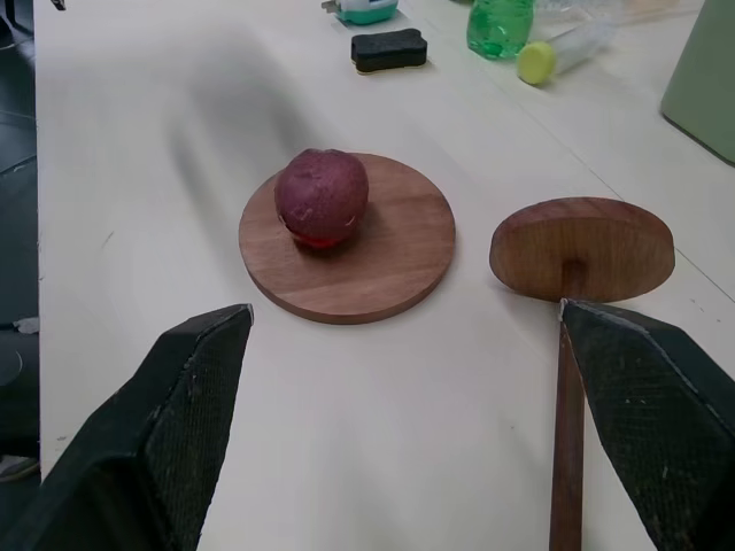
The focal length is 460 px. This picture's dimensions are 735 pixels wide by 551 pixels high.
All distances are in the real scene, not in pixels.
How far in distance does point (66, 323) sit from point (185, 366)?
0.254m

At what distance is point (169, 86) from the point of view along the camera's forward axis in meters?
0.415

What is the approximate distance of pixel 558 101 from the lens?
40.8 centimetres

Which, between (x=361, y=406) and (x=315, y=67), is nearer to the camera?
(x=361, y=406)

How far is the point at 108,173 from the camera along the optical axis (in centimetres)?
34.5

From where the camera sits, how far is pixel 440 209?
31.1 cm

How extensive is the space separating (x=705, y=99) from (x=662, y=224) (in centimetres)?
22.3

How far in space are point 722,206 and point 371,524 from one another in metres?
0.336

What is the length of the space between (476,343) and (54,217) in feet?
0.989

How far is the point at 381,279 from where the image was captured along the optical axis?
27.7 centimetres

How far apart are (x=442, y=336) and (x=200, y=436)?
0.208m

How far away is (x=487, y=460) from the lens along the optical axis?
8.91 inches

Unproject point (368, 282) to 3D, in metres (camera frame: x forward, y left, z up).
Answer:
(0.276, -0.004, -0.005)

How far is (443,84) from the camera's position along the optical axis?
0.424m

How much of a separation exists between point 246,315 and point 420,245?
0.677 ft

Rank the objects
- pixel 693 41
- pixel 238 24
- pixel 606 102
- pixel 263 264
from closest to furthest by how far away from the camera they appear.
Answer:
pixel 263 264, pixel 693 41, pixel 606 102, pixel 238 24

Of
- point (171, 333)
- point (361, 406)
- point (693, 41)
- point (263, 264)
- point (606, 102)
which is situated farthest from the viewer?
point (606, 102)

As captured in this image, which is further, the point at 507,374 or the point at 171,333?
the point at 507,374

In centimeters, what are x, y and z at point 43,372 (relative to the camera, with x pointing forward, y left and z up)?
(25.4, 18.0, -5.5)

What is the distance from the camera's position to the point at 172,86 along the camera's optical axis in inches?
16.34

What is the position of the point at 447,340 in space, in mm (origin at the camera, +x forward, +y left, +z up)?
(264, -50, -38)

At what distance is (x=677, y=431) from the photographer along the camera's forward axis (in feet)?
0.216
